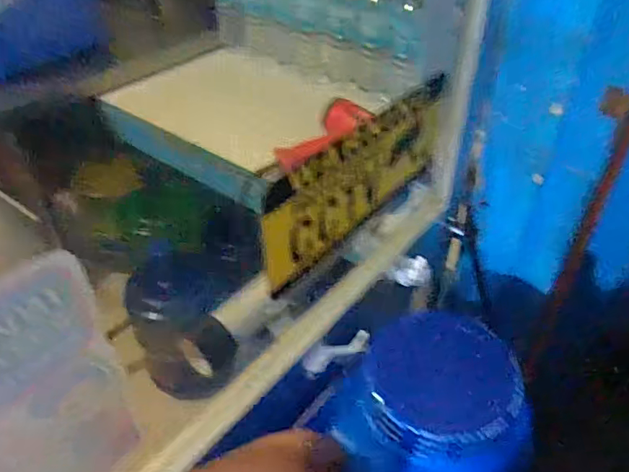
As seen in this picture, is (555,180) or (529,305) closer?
(555,180)

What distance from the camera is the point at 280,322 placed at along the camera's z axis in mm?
438

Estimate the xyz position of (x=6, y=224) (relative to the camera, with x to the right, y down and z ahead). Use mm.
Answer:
(-867, -32, 1509)

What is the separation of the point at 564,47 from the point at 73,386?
0.453 m

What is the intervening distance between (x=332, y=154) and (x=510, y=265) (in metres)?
0.337

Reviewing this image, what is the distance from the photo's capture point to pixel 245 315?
0.414 metres

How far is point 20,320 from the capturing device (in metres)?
0.211

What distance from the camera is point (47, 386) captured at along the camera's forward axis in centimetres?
24.2

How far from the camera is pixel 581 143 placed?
1.558ft

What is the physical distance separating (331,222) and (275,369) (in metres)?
0.121

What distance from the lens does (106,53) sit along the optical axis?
1.190 m

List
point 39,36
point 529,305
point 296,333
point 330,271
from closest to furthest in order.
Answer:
point 296,333 < point 330,271 < point 529,305 < point 39,36

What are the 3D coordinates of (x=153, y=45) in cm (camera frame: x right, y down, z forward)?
(-37.0, -44.1, 121.4)

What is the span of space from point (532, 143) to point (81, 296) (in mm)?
431

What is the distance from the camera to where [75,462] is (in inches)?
10.70

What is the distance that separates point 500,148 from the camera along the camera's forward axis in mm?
523

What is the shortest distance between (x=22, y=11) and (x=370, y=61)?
0.691 metres

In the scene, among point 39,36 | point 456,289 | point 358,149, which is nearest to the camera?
point 358,149

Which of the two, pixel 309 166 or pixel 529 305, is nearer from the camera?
pixel 309 166

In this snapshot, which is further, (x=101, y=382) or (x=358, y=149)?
(x=358, y=149)

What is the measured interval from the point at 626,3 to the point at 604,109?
0.088 metres

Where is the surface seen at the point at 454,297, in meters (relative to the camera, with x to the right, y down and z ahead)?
(0.180, 0.079, 0.654)

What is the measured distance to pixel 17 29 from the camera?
1.052m
